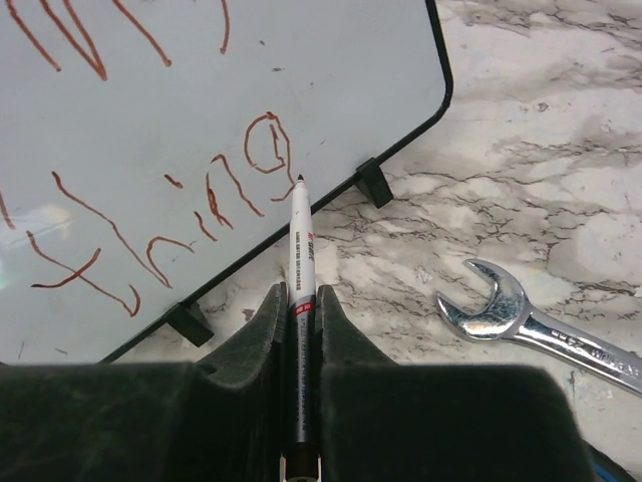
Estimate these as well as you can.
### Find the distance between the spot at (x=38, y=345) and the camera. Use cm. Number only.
21.7

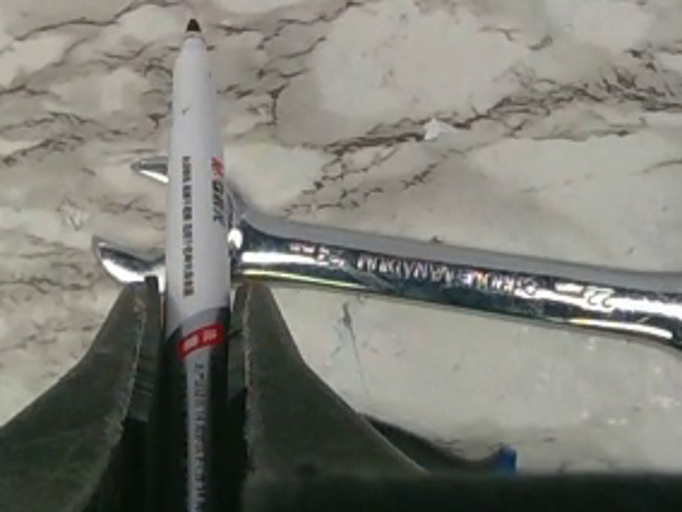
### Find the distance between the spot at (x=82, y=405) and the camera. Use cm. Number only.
9.3

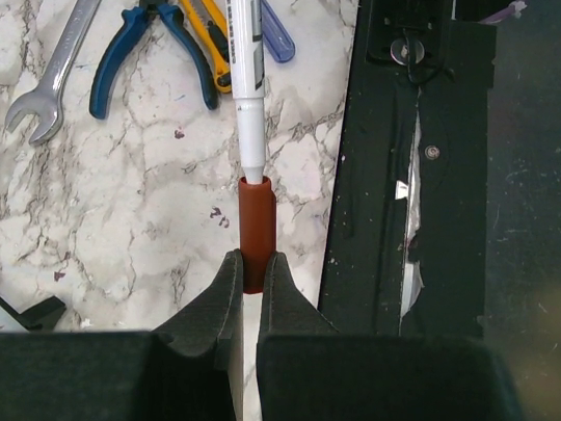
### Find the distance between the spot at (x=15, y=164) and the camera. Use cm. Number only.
35.1

